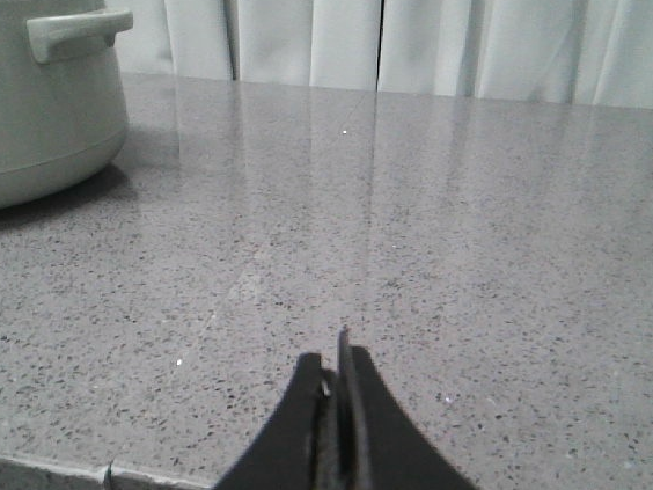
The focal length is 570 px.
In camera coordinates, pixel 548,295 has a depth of 31 cm.
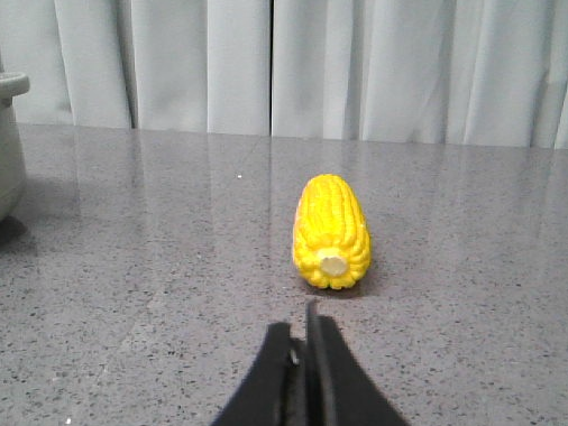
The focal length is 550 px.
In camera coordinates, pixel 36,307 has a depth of 34 cm.
